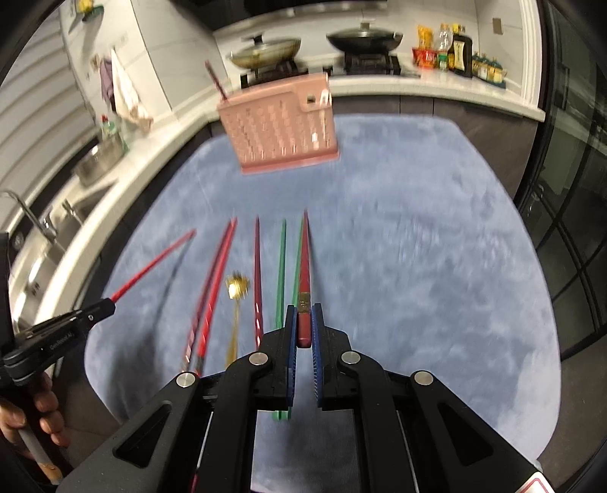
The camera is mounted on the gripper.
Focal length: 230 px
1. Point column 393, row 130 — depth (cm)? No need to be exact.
42
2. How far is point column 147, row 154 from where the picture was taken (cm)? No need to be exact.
54
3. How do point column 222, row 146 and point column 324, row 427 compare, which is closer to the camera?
point column 324, row 427
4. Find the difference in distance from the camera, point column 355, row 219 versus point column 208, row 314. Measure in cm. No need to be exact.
4
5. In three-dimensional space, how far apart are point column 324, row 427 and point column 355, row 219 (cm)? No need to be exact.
24
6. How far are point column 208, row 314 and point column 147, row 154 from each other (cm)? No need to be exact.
60
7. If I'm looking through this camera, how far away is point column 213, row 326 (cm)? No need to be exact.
24
